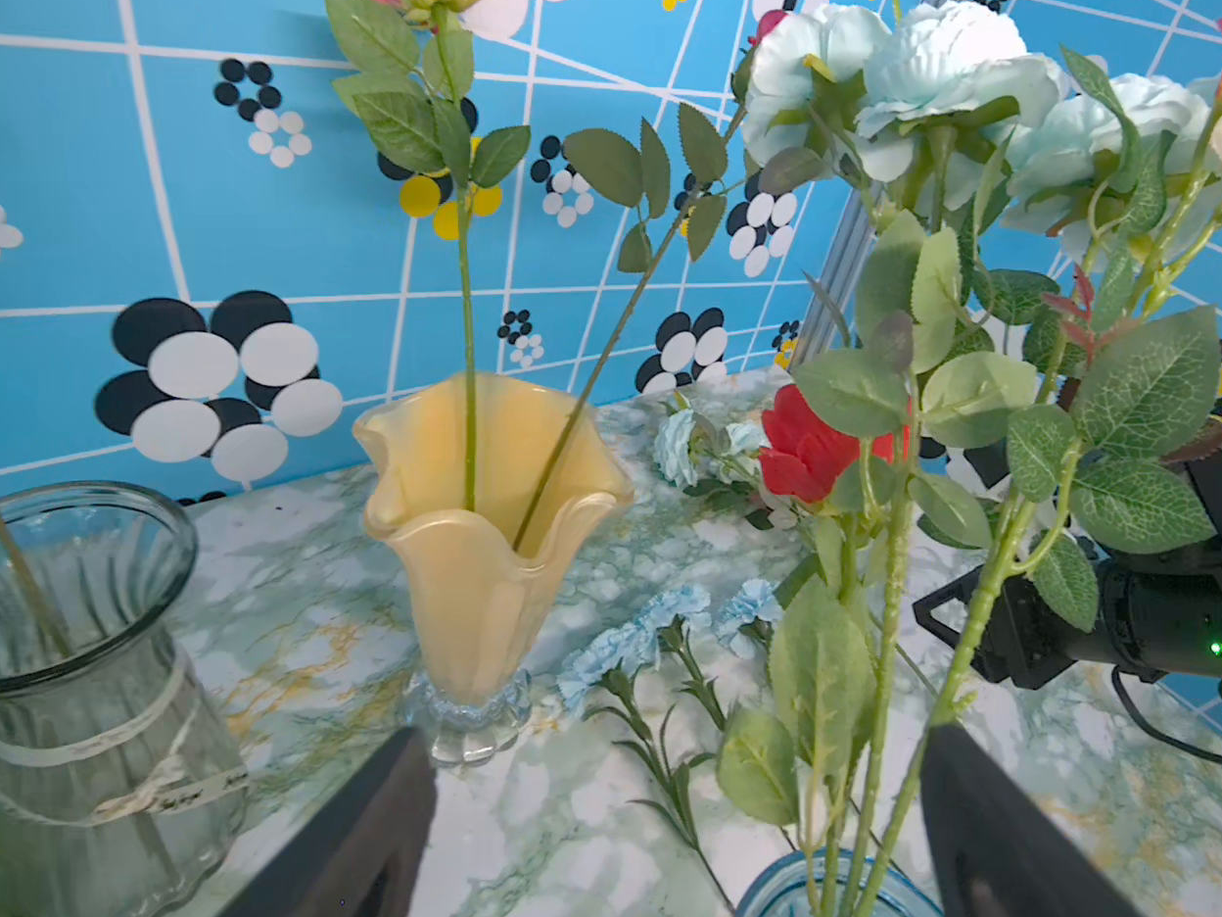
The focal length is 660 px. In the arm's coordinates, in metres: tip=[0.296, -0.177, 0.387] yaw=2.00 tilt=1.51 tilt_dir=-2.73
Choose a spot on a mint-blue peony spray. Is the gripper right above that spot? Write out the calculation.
Mint-blue peony spray: at (944, 78)
Spot straight below the gripper: below the picture
Gap right in the picture ≈ 0.080 m
Gap up in the picture ≈ 0.191 m
Picture right, in the arm's axes = (cos(yaw), sin(yaw)) = (cos(2.00), sin(2.00)) = (-0.416, 0.909)
Picture up, in the arm's axes = (-sin(yaw), cos(yaw)) = (-0.909, -0.416)
Move = gap right * picture right + gap up * picture up = 0.080 * (-0.416, 0.909) + 0.191 * (-0.909, -0.416) = (-0.207, -0.007) m
Target = tip + move = (0.296, -0.177) + (-0.207, -0.007) = (0.089, -0.184) m
Length of the move = sqrt((-0.207)^2 + (-0.007)^2) = 0.207 m
Lined up (within 0.02 m)? 0.207 >= 0.02, so no
